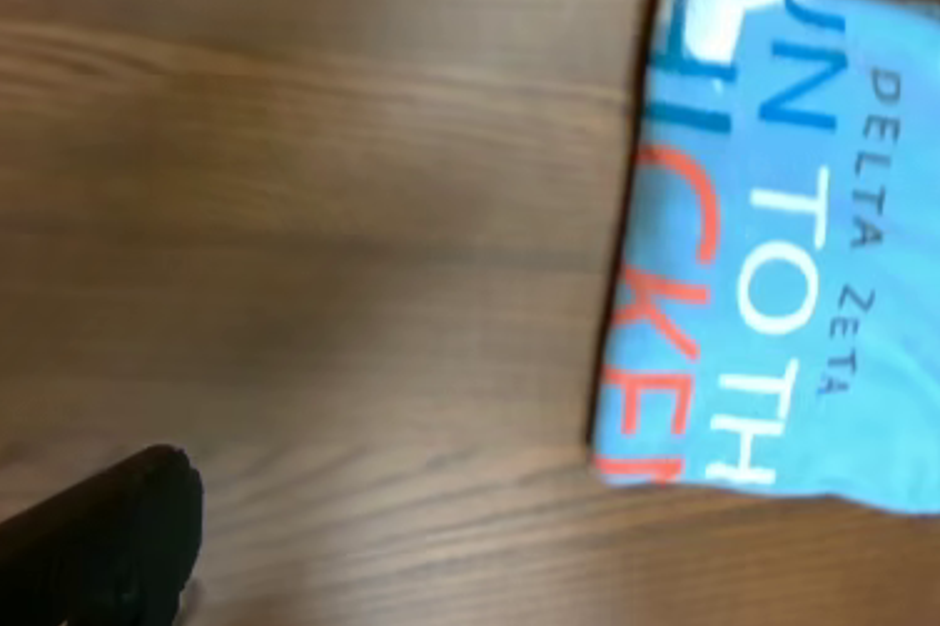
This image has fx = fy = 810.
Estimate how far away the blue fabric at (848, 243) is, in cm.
35.9
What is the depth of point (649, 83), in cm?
32.9
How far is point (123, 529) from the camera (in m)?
0.080
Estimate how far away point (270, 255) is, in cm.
32.3
